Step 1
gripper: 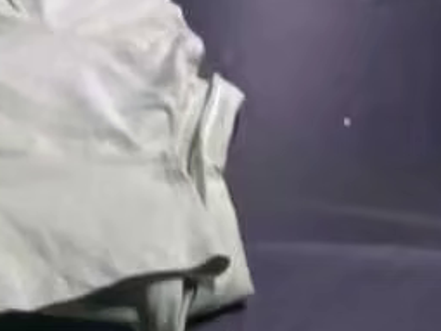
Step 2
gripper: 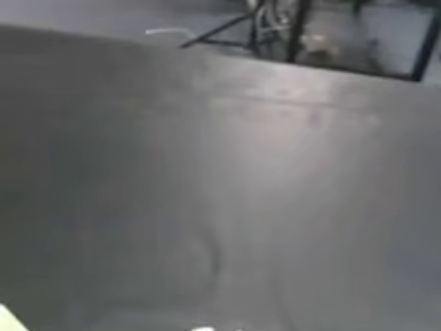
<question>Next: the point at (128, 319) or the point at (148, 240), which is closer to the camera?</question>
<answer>point at (128, 319)</answer>
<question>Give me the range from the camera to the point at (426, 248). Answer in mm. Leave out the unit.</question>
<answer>311</answer>
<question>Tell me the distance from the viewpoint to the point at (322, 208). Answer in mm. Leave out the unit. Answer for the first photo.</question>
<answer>358</answer>
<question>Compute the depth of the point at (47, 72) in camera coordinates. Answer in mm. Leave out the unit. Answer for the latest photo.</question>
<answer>417</answer>
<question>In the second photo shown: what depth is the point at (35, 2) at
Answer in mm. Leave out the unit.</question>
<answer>2770</answer>
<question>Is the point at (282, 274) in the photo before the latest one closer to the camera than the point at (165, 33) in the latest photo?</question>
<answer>Yes</answer>
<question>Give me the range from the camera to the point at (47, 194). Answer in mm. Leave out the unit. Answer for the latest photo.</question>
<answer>301</answer>
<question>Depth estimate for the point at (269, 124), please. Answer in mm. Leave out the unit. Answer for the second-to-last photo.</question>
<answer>427</answer>
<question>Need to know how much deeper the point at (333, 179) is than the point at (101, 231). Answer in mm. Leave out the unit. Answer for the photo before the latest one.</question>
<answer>96</answer>
